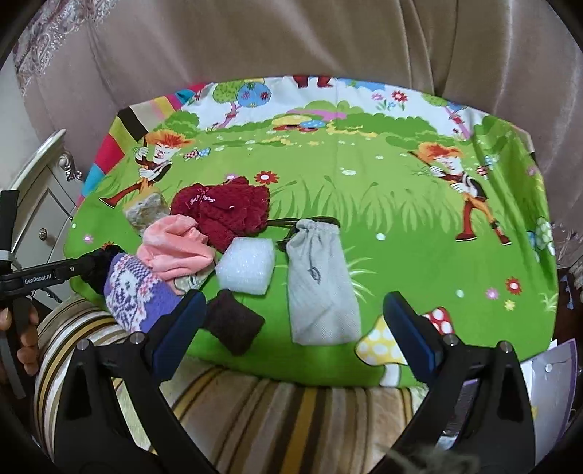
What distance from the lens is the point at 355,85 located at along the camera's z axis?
1.589 ft

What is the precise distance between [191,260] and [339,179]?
22.6cm

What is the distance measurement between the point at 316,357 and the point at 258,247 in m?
0.119

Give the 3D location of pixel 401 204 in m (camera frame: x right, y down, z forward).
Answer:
(0.145, -0.029, 0.280)

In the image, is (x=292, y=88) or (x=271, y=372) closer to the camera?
(x=271, y=372)

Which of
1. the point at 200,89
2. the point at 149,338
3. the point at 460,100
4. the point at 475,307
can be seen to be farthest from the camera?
the point at 200,89

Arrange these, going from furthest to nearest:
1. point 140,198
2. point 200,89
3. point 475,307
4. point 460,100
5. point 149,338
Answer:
point 200,89
point 460,100
point 140,198
point 475,307
point 149,338

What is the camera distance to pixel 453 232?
244mm

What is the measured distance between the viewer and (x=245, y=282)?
0.194m

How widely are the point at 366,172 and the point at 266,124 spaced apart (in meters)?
0.266

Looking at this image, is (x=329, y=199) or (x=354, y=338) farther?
(x=329, y=199)

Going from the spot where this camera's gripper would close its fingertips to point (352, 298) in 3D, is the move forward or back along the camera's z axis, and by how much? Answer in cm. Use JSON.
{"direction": "forward", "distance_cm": 6.8}

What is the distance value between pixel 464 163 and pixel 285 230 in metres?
0.375

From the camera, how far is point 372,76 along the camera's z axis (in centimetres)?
46.0

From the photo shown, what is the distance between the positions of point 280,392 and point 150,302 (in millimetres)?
141

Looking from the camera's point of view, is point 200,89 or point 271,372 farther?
point 200,89

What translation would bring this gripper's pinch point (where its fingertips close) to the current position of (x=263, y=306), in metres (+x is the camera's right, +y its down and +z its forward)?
(-0.031, 0.043, 0.081)

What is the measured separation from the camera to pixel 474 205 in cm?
26.9

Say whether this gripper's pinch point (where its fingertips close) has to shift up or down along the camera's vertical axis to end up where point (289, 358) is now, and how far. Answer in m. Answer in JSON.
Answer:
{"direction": "down", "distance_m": 0.082}

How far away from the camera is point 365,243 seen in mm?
247

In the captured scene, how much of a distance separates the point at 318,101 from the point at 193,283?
511 mm

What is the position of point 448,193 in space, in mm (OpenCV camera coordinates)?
(240, -51, 288)

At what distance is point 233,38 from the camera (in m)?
0.396

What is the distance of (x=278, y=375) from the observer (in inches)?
6.55

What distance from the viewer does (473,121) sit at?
1.187 ft

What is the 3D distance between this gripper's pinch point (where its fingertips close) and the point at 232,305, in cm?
8.5

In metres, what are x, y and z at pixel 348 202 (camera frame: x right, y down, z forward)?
(0.071, -0.031, 0.289)
